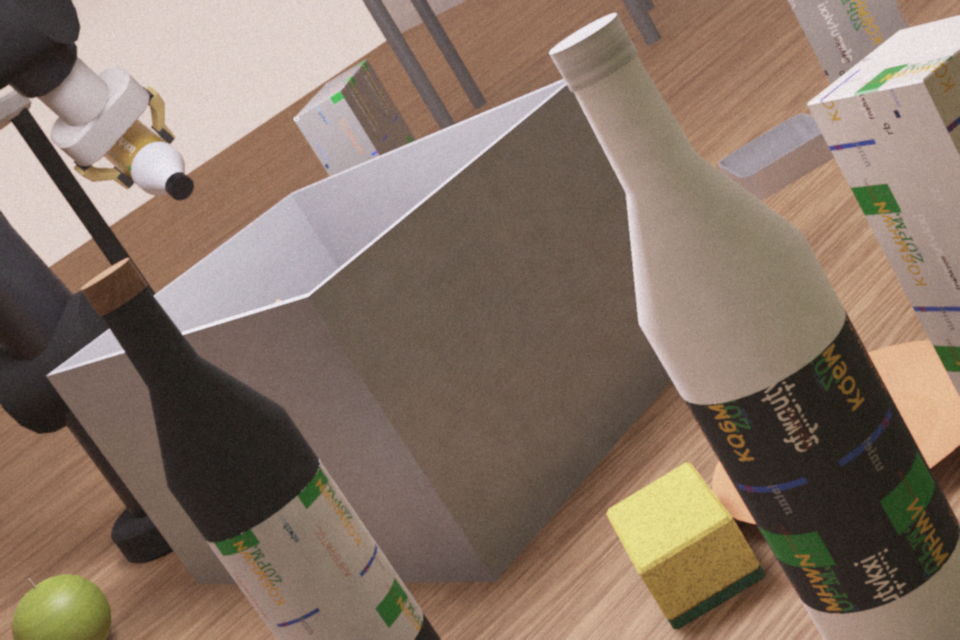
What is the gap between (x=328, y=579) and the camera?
74.7 cm

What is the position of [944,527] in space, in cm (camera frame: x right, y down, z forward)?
(19.3, 8.6, 57.4)

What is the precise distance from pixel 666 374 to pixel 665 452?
11.0 centimetres

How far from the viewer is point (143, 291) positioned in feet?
2.391

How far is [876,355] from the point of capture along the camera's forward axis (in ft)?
2.732

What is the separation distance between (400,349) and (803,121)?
0.642 m

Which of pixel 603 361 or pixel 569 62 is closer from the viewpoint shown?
pixel 569 62

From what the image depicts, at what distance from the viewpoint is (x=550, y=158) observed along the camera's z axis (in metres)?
0.965

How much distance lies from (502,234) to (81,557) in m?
0.753

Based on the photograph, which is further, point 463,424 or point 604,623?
point 463,424

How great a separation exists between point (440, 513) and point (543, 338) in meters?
0.144

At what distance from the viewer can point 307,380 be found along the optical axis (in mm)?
877

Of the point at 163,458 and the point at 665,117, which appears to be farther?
the point at 163,458

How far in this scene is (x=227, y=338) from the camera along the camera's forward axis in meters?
0.908

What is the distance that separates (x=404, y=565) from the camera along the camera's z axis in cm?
93.9

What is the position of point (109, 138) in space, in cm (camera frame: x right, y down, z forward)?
(-41.0, -20.1, 152.8)

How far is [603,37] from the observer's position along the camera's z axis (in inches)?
20.60

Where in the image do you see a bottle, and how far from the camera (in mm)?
[151, 163], 1565 mm
